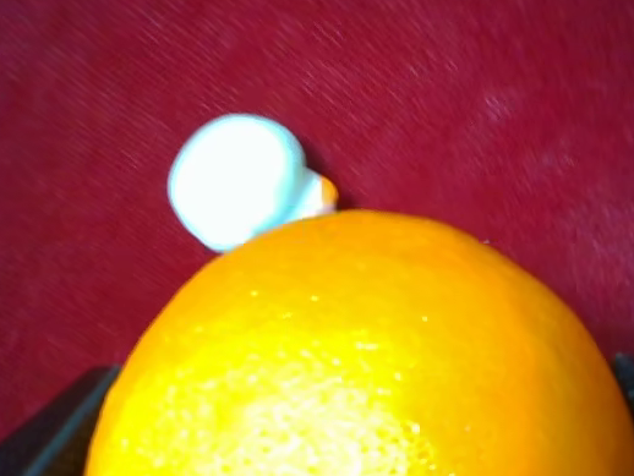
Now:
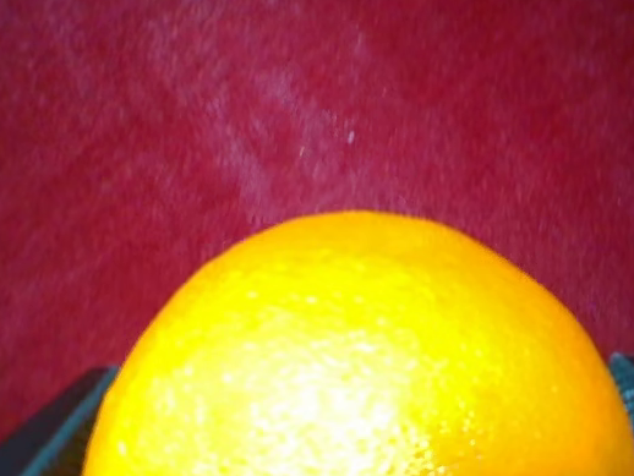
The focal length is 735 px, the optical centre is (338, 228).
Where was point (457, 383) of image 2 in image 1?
moved
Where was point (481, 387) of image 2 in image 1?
moved
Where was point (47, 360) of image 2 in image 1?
out of view
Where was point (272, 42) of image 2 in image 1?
out of view
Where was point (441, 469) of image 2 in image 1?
moved
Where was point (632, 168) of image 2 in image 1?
out of view
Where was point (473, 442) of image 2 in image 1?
moved
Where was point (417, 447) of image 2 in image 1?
moved
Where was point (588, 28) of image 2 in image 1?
out of view
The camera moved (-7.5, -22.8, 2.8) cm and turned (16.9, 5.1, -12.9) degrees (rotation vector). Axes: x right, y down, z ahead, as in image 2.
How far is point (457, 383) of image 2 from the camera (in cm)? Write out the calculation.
Same point in image 1: it moved, so can't triangulate
Estimated depth ≈ 7.7 cm
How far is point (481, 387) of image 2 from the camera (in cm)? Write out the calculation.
Same point in image 1: it moved, so can't triangulate
Estimated depth ≈ 7.8 cm
